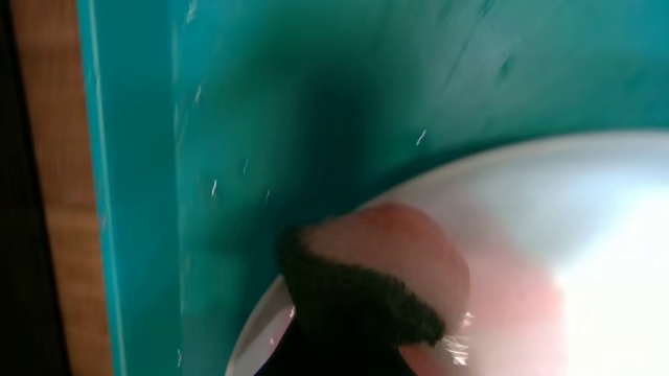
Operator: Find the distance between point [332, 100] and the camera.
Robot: 9 cm
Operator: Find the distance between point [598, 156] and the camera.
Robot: 8 cm
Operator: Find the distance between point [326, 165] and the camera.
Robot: 9 cm
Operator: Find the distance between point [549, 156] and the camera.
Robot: 8 cm
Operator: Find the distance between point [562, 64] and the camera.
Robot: 8 cm
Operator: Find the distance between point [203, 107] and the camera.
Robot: 10 cm
